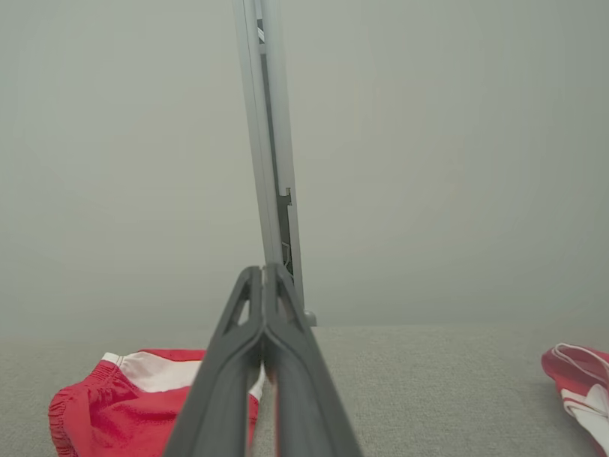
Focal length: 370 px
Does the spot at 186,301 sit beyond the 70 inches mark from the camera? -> No
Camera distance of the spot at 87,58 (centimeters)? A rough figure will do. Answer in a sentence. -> The spot at 87,58 appears at a camera distance of 62 centimeters.
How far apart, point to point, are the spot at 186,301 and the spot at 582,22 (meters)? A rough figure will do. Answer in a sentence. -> The direct distance between the spot at 186,301 and the spot at 582,22 works out to 0.83 meters.
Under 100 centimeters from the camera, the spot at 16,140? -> Yes
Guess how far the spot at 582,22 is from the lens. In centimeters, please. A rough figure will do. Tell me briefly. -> The spot at 582,22 is at a depth of 57 centimeters.
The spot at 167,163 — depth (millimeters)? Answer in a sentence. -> The spot at 167,163 lies at roughly 677 millimeters from the camera.
